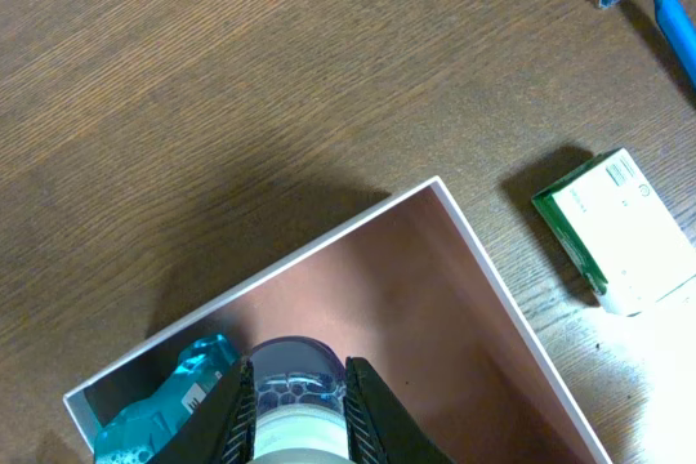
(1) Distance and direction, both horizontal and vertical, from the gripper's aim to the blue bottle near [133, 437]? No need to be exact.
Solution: Left 6 cm and down 5 cm
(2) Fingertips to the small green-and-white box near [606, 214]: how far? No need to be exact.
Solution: 23 cm
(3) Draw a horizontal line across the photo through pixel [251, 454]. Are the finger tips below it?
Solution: No
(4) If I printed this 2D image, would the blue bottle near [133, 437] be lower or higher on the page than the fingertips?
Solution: Lower
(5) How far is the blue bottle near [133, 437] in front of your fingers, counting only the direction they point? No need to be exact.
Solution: 3 cm
